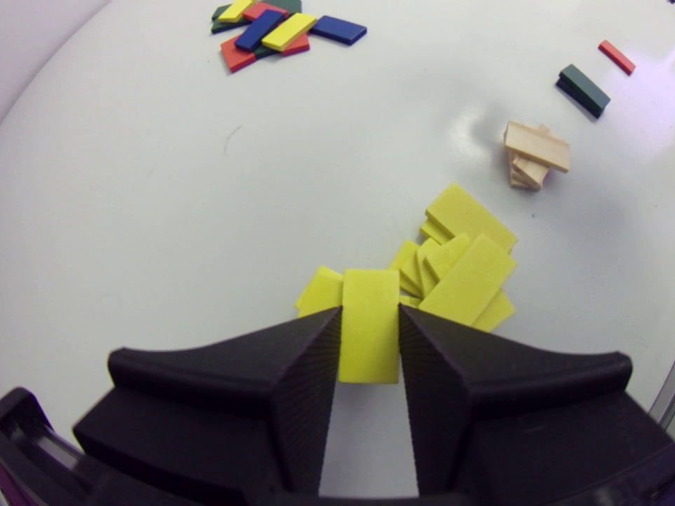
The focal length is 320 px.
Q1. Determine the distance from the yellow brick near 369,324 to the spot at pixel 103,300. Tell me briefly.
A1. That's roughly 17.5 centimeters.

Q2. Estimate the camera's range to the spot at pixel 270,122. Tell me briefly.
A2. Somewhere near 18.4 centimeters.

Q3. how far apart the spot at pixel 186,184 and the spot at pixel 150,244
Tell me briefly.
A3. Roughly 4.4 centimeters in a straight line.

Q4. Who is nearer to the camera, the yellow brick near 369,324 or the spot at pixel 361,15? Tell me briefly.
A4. The yellow brick near 369,324 is nearer.

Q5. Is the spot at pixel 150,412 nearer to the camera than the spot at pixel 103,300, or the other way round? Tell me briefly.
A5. The nearer one is the spot at pixel 150,412.

